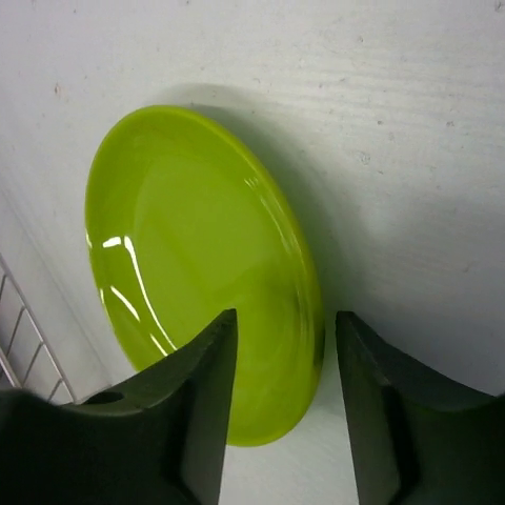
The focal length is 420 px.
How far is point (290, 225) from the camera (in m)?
0.131
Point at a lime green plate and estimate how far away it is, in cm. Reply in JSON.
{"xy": [193, 228], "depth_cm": 17.8}
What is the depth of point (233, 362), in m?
0.131
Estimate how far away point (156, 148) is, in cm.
17.3
